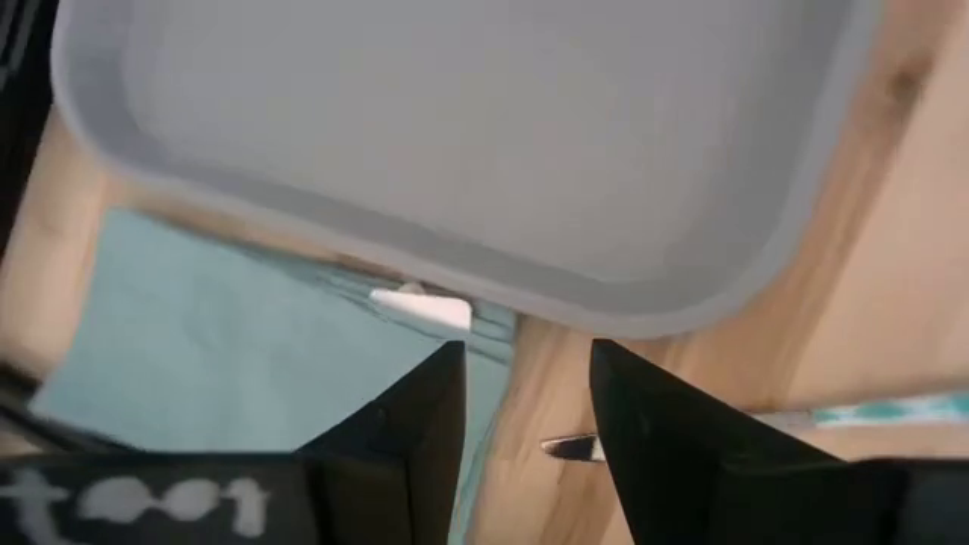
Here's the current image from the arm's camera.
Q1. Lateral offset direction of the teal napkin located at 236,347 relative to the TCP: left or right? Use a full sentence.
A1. With respect to the fingers, the teal napkin located at 236,347 is located on the left.

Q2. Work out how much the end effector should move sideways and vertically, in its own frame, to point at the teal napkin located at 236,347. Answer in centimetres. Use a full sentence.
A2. The sideways and vertical offset from the gripper's axis to the teal napkin located at 236,347 is 13.5 centimetres left and 6.0 centimetres down.

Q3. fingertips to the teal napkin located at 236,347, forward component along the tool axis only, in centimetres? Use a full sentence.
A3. The along-axis distance from the fingertips to the teal napkin located at 236,347 works out to 11.8 centimetres.

